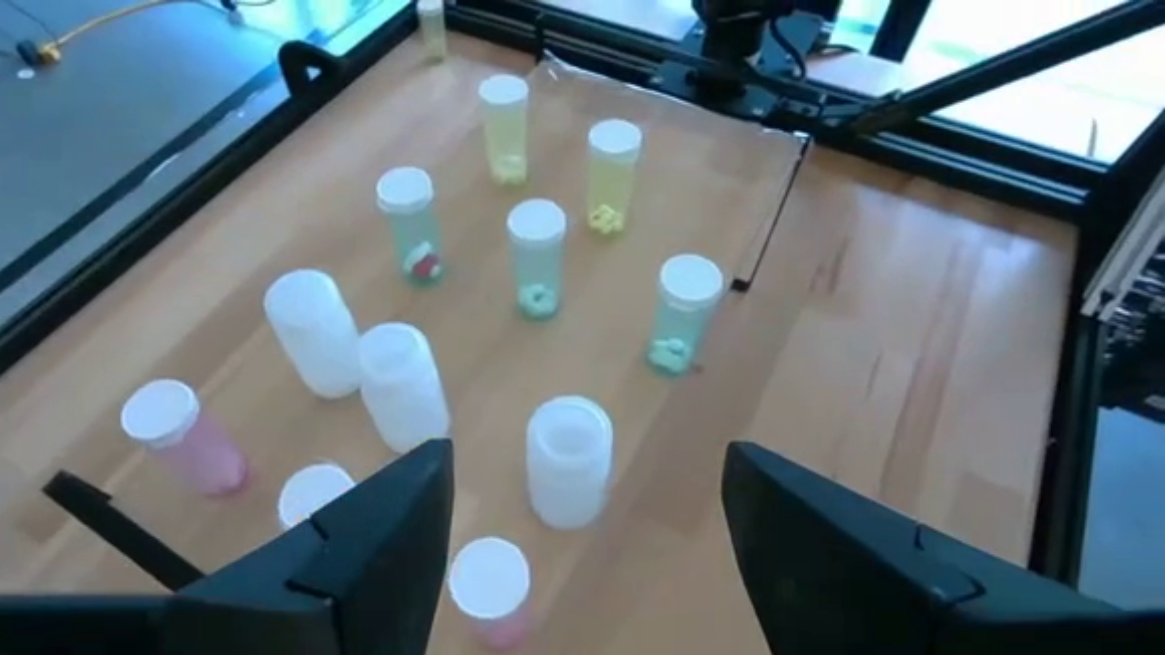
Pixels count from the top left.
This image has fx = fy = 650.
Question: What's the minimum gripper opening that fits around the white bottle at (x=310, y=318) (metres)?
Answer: Approx. 0.031 metres.

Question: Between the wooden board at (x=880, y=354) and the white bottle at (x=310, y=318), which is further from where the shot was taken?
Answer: The wooden board.

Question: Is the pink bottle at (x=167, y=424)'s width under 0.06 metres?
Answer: Yes.

